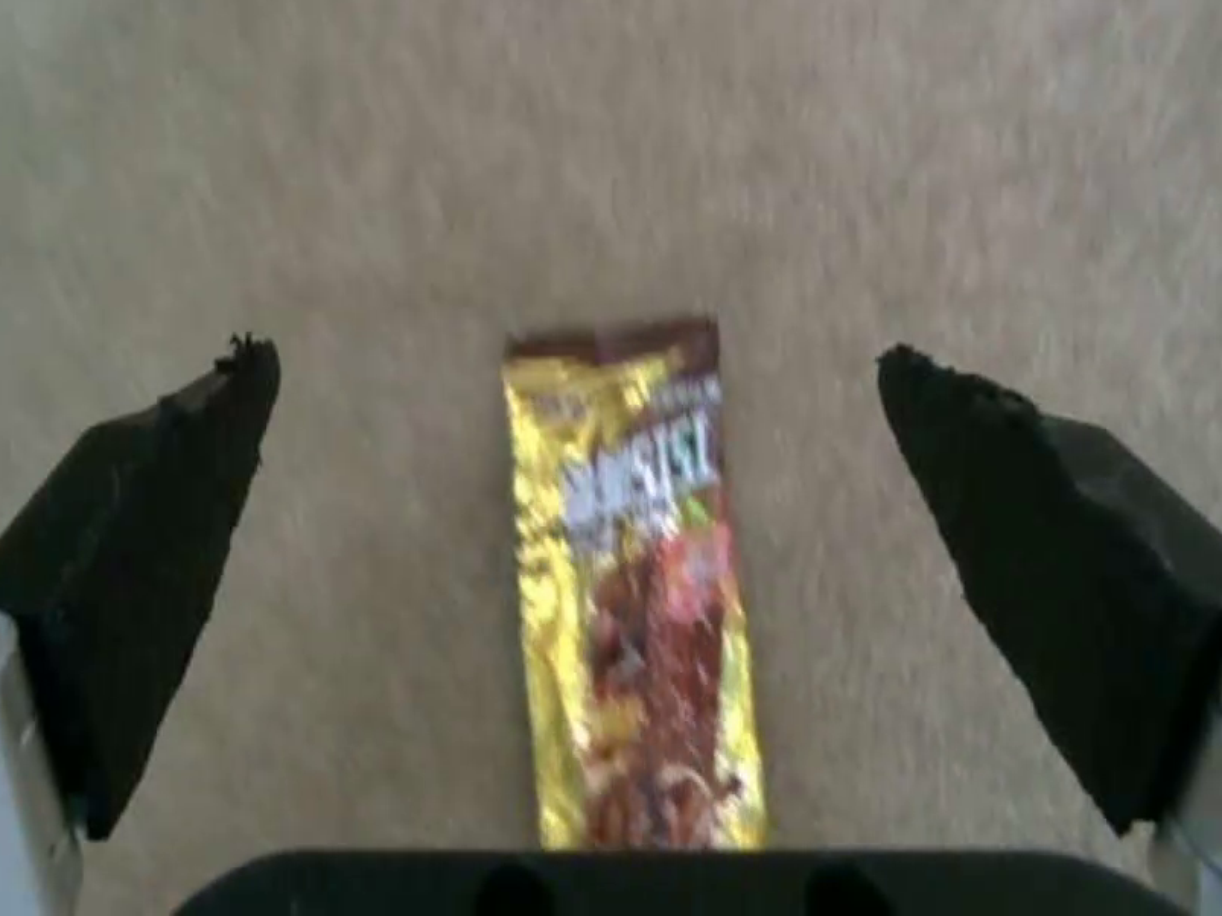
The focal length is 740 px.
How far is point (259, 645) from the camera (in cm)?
23.3
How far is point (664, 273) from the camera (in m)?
0.27
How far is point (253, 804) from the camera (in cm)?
22.3
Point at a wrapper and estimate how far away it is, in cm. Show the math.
Position in the image: (635, 582)
Endpoints: (519, 603), (737, 581)
Size in the image = sqrt((737 - 519)**2 + (603 - 581)**2) = 219 px
True size ~ 7.2 cm
Distance from the camera = focal length * true size / size in the image = 740 * 7.2 / 219 = 24.3 cm
